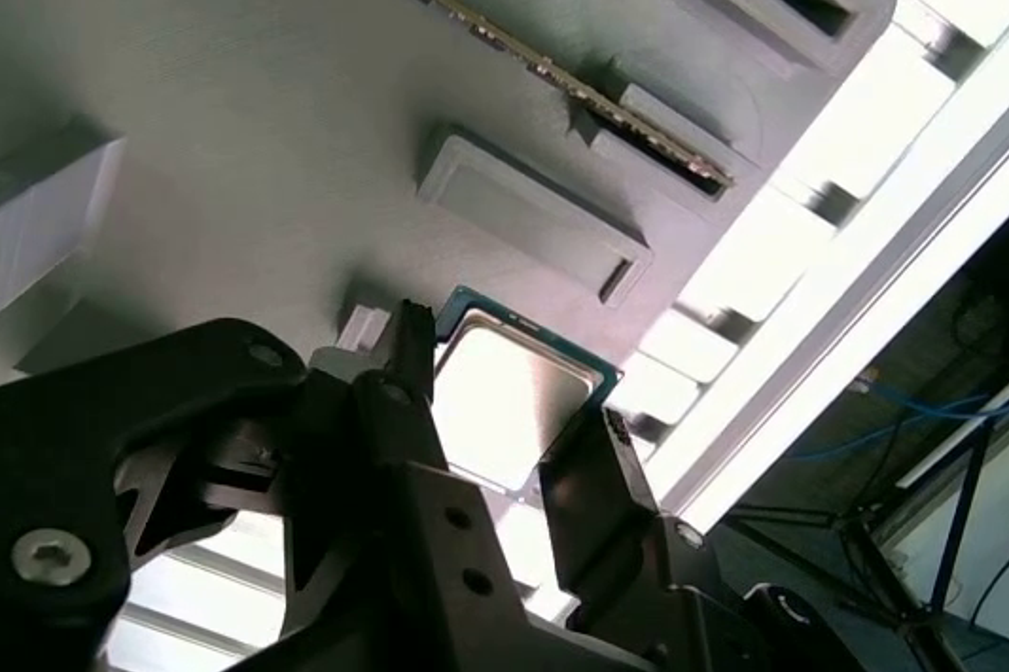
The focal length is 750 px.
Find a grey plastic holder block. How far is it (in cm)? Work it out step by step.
Position in the image: (472, 180)
Opposite edges: (434, 161), (640, 277)
Size in the image = sqrt((640 - 434)^2 + (277 - 161)^2) = 236 px
Actual size: about 5.8 cm
Depth = focal length * actual size / size in the image = 750 * 5.8 / 236 = 18.4 cm
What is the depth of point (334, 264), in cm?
19.7
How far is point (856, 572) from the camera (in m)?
1.173
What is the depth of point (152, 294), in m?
0.202
